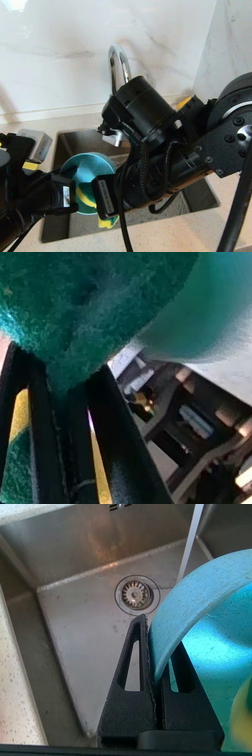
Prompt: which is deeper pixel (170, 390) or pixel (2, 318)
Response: pixel (170, 390)

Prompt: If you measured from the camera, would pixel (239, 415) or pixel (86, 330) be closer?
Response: pixel (86, 330)

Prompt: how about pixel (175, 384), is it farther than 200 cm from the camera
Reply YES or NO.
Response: NO

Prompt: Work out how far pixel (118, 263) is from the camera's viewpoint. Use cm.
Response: 10.4

